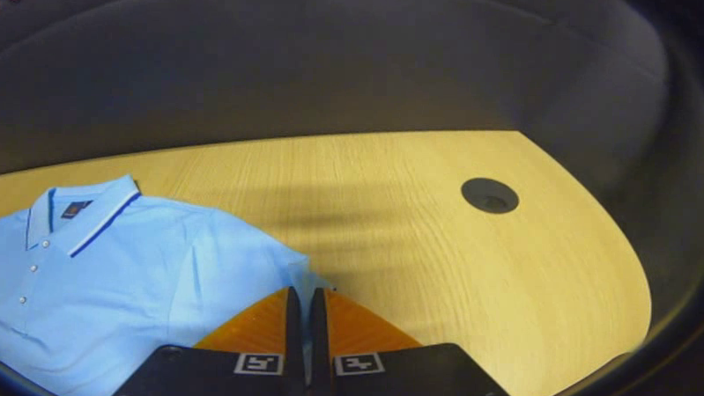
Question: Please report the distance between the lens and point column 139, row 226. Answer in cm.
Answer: 16.5 centimeters

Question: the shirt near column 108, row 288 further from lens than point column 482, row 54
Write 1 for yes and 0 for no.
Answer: 0

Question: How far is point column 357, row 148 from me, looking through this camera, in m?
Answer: 0.279 meters

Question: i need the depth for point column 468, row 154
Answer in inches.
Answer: 11.1 inches

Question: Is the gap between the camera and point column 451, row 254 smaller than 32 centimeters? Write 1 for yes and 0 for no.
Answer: 1

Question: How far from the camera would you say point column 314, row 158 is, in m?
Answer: 0.260 meters

